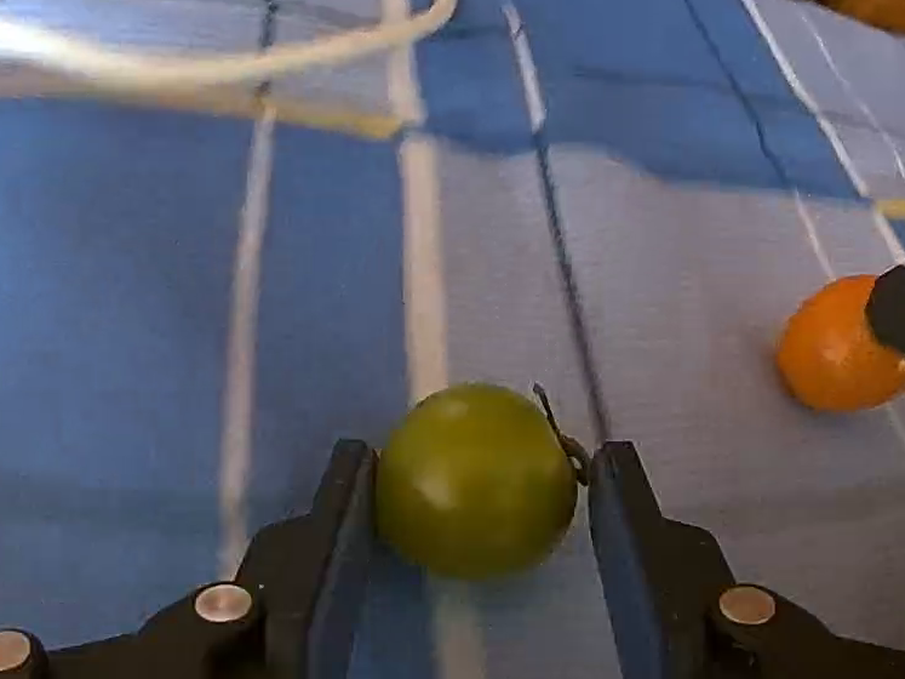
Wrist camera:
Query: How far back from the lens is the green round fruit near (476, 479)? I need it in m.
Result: 0.102 m.
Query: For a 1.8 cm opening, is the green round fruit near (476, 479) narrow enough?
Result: No.
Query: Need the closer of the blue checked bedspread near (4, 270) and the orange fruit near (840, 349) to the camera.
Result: The blue checked bedspread.
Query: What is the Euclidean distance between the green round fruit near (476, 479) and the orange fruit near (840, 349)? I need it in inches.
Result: 4.0 in.
